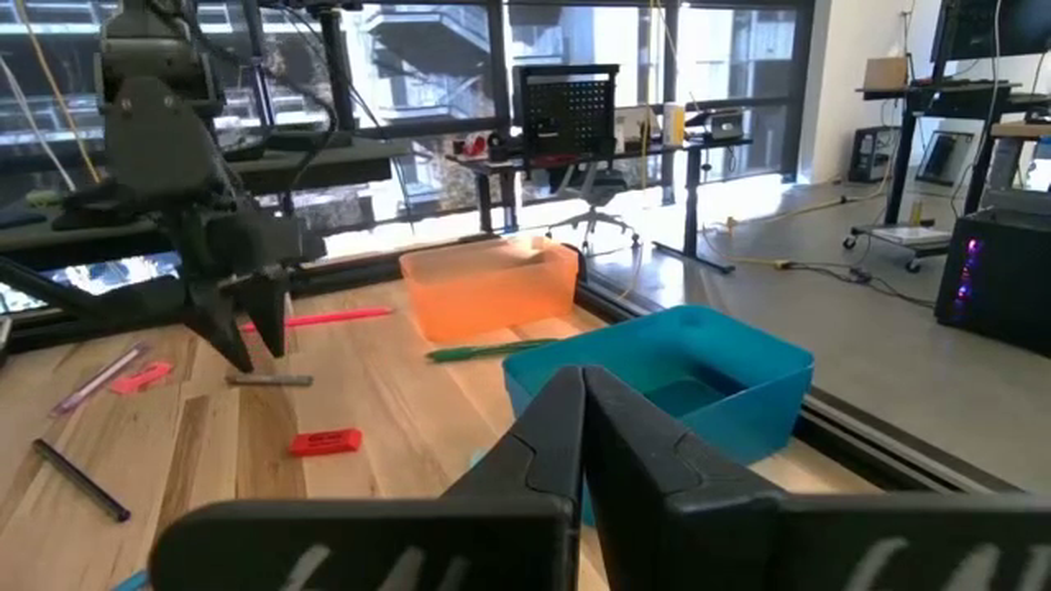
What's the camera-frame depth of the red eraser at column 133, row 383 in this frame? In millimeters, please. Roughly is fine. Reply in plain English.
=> The red eraser at column 133, row 383 has a depth from the camera of 499 mm.
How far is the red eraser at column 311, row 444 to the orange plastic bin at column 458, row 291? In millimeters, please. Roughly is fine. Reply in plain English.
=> The segment joining the red eraser at column 311, row 444 and the orange plastic bin at column 458, row 291 has a length of 211 mm.
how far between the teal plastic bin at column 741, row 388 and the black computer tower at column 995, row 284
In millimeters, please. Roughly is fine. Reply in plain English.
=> From the teal plastic bin at column 741, row 388 to the black computer tower at column 995, row 284 it is 2515 mm.
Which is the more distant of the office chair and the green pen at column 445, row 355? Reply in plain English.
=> As for the office chair and the green pen at column 445, row 355, the farther away is the office chair.
